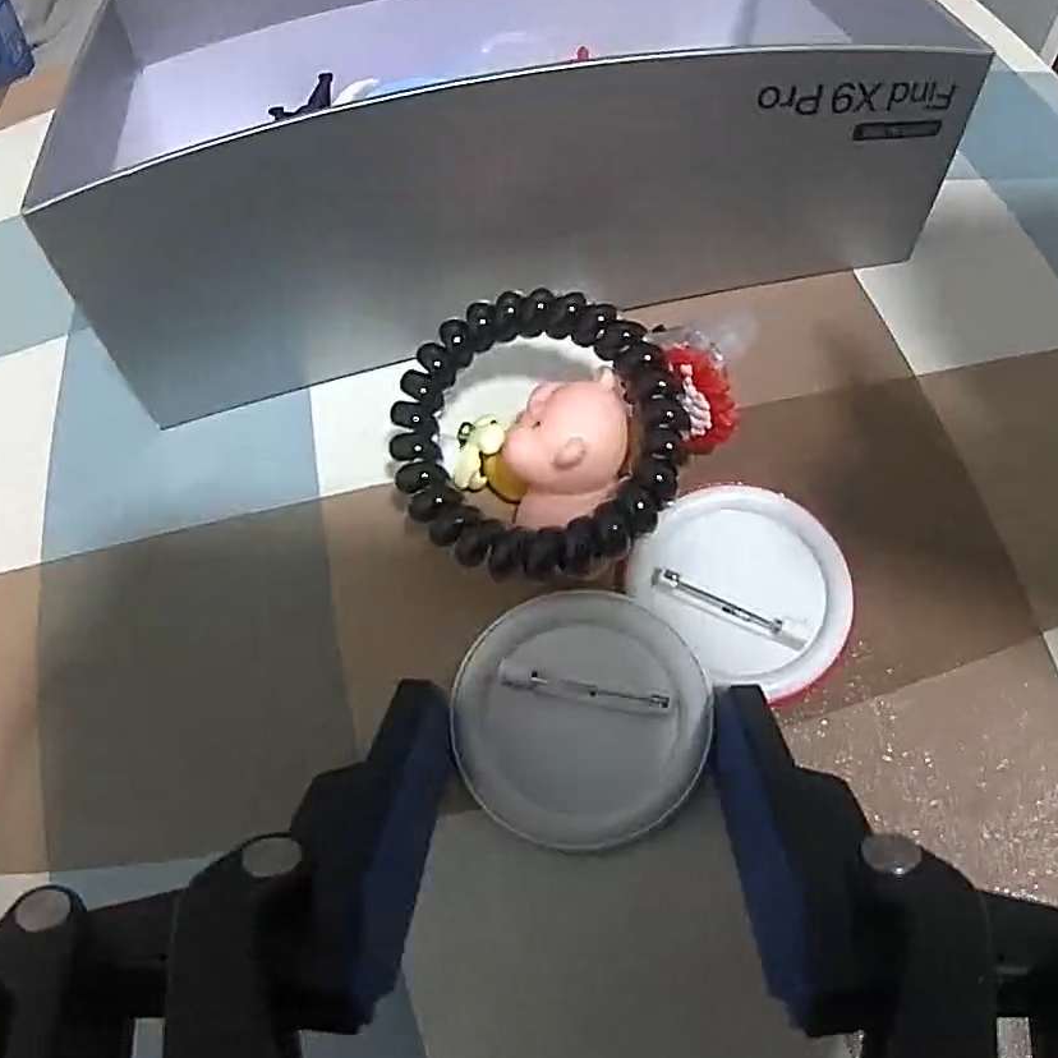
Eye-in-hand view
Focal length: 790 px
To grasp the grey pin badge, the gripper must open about 0.042 m.
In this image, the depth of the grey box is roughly 0.129 m.
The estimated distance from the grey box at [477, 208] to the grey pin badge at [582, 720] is 0.088 m.
